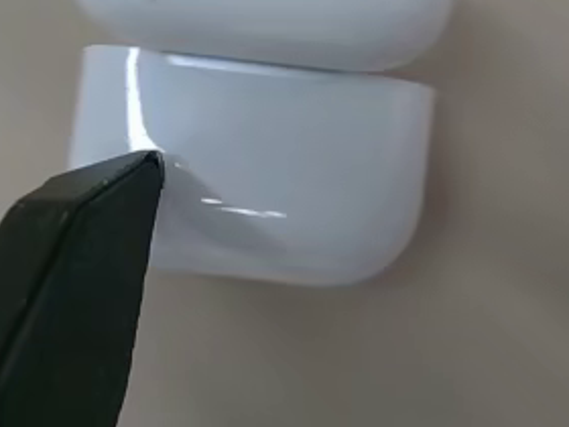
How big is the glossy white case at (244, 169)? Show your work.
Real size ~ 4.8 cm
Opposite edges: (71, 149), (422, 190)
Size in the image = sqrt((422 - 71)**2 + (190 - 149)**2) = 353 px
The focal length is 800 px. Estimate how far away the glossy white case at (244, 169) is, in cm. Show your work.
Depth = focal length * real size / size in the image = 800 * 4.8 / 353 = 10.9 cm
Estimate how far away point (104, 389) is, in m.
0.08
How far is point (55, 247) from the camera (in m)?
0.07
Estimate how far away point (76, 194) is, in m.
0.08
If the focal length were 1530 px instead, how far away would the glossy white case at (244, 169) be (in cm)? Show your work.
Depth = focal length * real size / size in the image = 1530 * 4.8 / 353 = 20.8 cm
